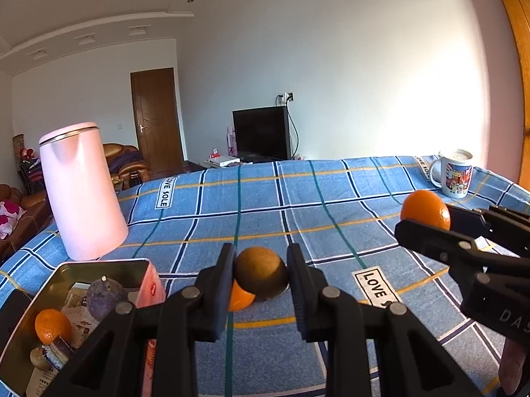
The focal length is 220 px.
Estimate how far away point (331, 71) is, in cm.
132.4
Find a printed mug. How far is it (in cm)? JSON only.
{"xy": [449, 188], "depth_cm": 37.5}
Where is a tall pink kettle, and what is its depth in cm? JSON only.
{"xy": [89, 218], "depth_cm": 27.7}
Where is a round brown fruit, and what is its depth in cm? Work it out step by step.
Pixel: (260, 271)
Endpoints: (251, 293), (272, 250)
Apparent size = sqrt((272 - 251)**2 + (293 - 250)**2) = 48 px
True size ~ 2.3 cm
Depth = focal length * true size / apparent size = 220 * 2.3 / 48 = 10.5 cm
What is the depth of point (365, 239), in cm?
29.2
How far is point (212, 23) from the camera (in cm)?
232.7
